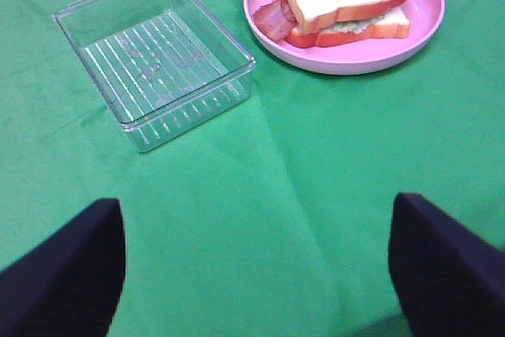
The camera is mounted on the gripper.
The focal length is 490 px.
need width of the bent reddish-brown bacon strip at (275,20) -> 1.5 inches
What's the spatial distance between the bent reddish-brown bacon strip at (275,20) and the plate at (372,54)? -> 4.2 inches
